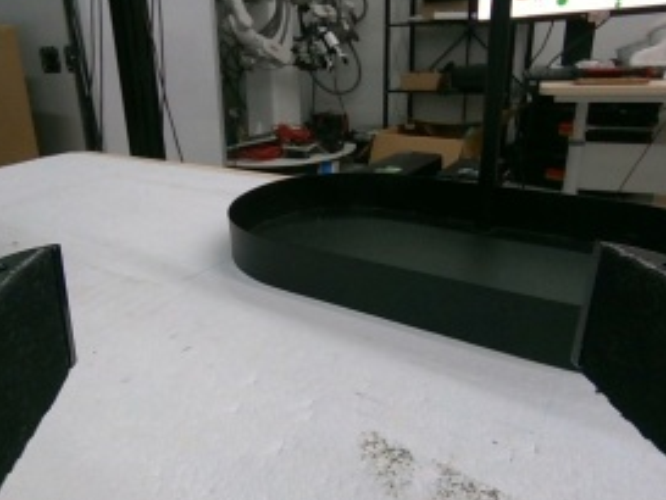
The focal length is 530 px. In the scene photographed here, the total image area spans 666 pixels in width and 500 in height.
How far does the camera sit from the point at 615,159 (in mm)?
1751

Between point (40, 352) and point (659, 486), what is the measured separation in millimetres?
185

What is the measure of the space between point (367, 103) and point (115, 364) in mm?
3460

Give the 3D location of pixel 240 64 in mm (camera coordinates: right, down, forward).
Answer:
(-541, -1072, 3003)

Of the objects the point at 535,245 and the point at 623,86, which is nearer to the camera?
the point at 535,245

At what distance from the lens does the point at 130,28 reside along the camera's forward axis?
1387 mm

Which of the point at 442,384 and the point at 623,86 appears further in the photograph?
the point at 623,86

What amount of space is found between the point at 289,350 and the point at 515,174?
2.479 metres

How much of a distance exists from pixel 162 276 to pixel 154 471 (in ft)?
0.535

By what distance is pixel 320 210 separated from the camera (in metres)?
0.422

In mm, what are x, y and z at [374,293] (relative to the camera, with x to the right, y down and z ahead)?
(19, 22, 270)

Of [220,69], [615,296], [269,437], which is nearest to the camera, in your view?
[615,296]

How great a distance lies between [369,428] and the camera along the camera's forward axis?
0.649 feet

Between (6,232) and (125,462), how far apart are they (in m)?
0.309

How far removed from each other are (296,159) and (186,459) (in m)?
2.885

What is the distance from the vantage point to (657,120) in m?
1.707

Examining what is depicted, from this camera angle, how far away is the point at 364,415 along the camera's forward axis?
20.4 centimetres

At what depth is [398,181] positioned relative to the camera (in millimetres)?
410

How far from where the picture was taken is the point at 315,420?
0.658 feet

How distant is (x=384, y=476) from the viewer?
177 mm

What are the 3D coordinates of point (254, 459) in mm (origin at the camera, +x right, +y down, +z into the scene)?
(-27, 72, 182)

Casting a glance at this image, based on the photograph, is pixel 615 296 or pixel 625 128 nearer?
pixel 615 296

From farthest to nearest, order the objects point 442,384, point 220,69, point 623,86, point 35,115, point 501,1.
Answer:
point 220,69 > point 35,115 > point 623,86 > point 501,1 > point 442,384
